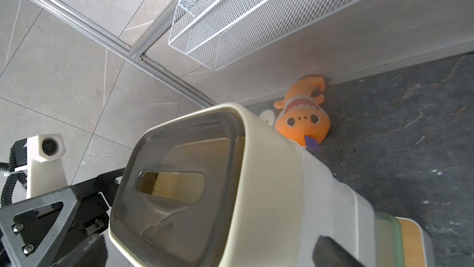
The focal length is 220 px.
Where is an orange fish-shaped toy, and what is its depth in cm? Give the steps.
Location: (302, 121)
Endpoints: (277, 117), (323, 111)
Span in the image = √((323 - 277)² + (117 - 111)²) = 46 px
Physical span ≈ 10.9 cm
Depth = focal length · physical span / span in the image = 220 · 10.9 / 46 = 52.1 cm
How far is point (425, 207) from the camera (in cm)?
37.0
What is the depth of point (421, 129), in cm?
41.2
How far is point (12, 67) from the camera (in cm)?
56.7
